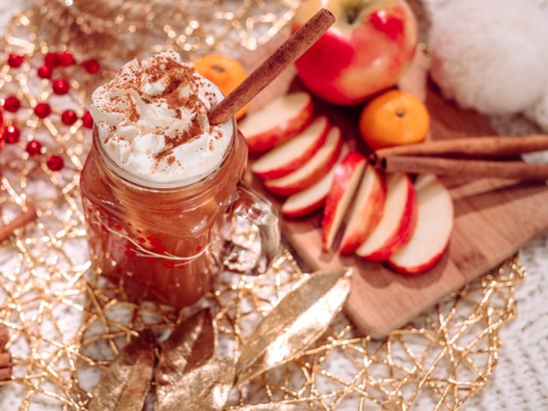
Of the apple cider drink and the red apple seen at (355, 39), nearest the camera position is the apple cider drink.
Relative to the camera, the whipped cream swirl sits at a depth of 515 millimetres.
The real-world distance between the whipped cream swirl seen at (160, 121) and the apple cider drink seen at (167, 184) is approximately 32 millimetres.
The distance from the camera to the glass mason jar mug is 531 millimetres.
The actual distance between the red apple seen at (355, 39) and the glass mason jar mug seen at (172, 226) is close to 196 millimetres.
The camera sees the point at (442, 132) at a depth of 681 millimetres.
